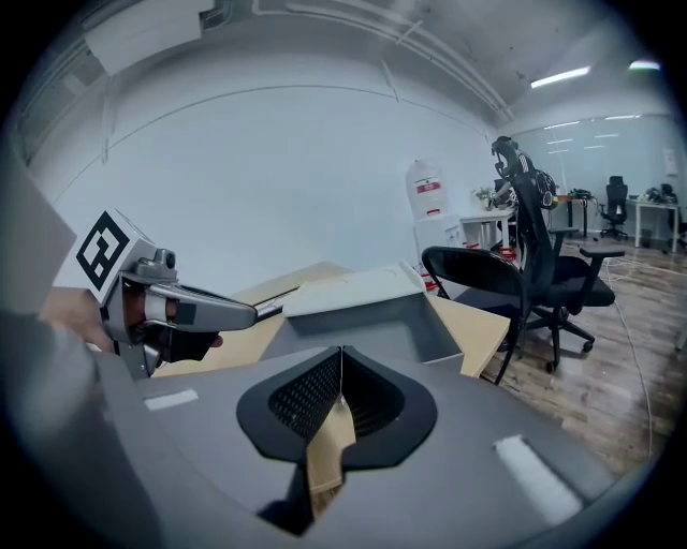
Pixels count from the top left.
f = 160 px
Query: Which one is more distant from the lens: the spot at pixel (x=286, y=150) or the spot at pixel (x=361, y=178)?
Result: The spot at pixel (x=361, y=178)
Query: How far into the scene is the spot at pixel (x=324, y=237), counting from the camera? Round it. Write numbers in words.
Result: One hundred five centimetres
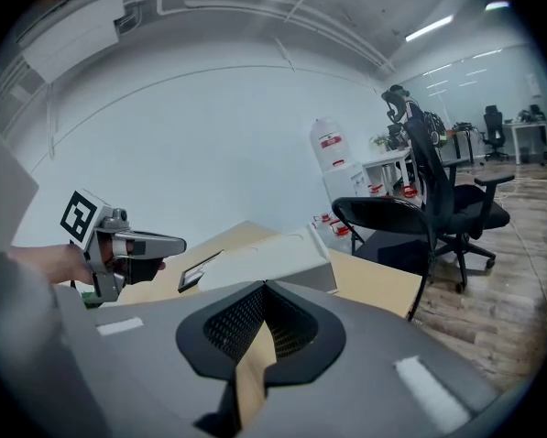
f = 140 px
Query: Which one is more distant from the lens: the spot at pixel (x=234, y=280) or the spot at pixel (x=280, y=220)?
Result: The spot at pixel (x=280, y=220)
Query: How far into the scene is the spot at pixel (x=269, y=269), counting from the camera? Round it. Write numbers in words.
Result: Twenty-two centimetres
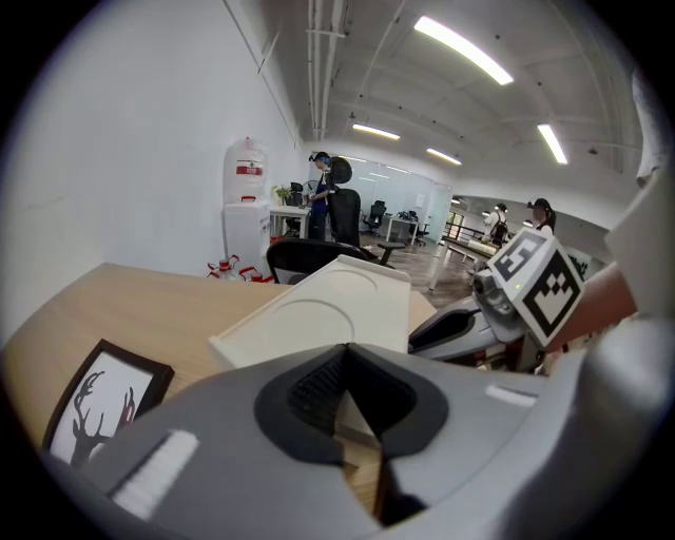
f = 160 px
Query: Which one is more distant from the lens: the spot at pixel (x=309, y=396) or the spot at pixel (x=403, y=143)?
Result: The spot at pixel (x=403, y=143)
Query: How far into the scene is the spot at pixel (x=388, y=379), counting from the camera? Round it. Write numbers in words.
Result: Seven centimetres
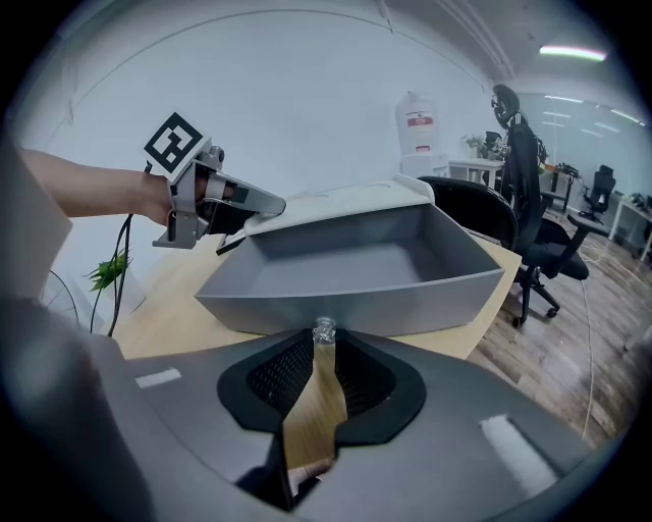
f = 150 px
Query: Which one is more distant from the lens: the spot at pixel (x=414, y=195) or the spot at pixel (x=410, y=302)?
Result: The spot at pixel (x=414, y=195)
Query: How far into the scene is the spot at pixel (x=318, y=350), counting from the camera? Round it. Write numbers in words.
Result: Thirteen centimetres
